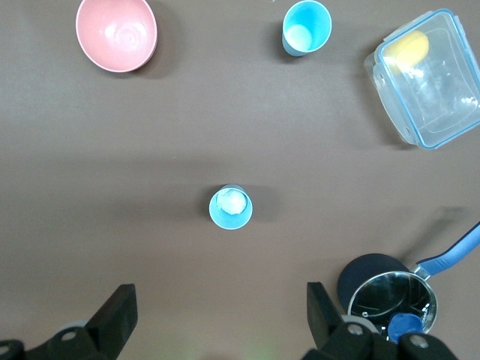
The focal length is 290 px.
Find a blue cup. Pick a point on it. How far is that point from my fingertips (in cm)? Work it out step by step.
Where the fingertips would meet: pixel (222, 286), depth ~ 16.4 cm
Blue cup: pixel (307, 22), depth ~ 50.1 cm
Forward = object depth - fingertip depth = 50.1 - 16.4 = 33.7 cm
Right of the fingertips ~ 12.6 cm
Down from the fingertips ~ -33.7 cm
Distance = sqrt(forward**2 + right**2 + down**2) = sqrt(33.7**2 + 12.6**2 + (-33.7)**2) = 49.3 cm
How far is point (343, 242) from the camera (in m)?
0.609
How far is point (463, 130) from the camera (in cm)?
49.6
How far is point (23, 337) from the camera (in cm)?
66.3
